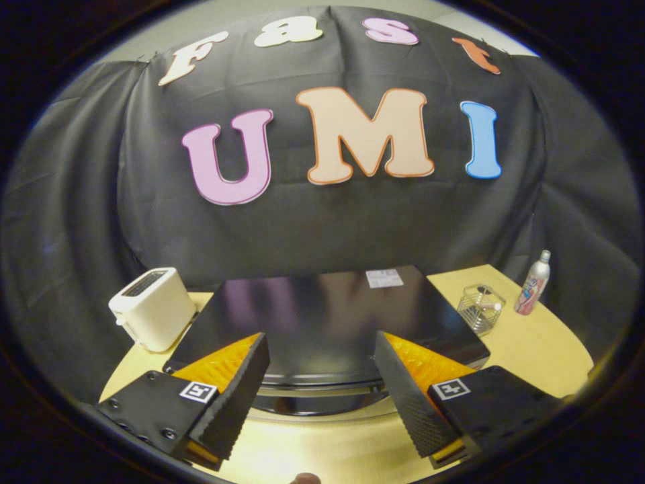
Taking the white pop-up toaster @ x=152, y=308 as the reference, the spot at pixel x=265, y=152 is farther away by 175 mm.
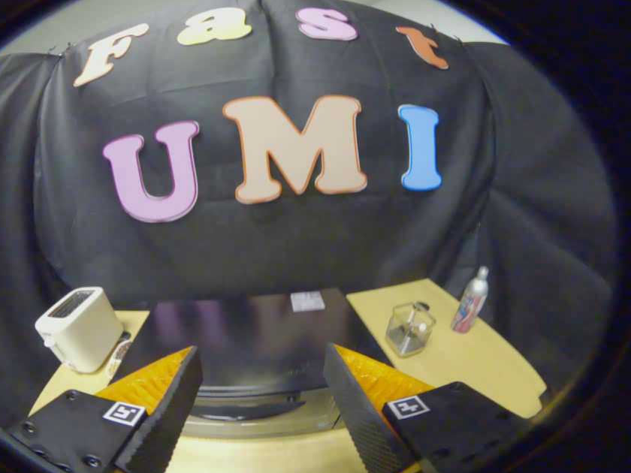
Taking the spot at pixel x=146, y=405 as the reference, the white slot toaster @ x=80, y=328 is farther away by 243 mm.
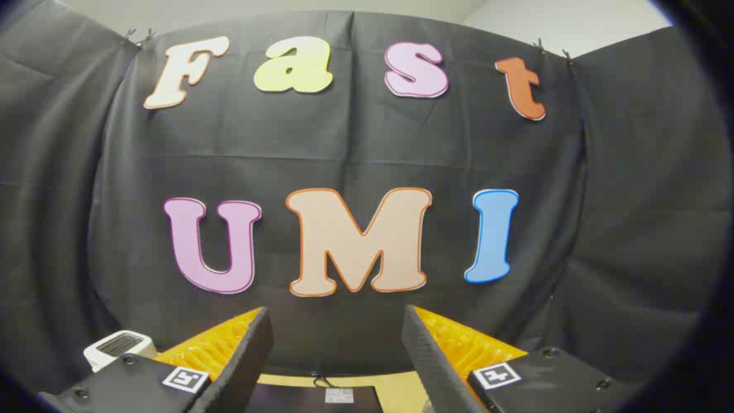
Taking the spot at pixel x=157, y=217 as the reference, the spot at pixel x=518, y=71 is farther away by 122 mm.
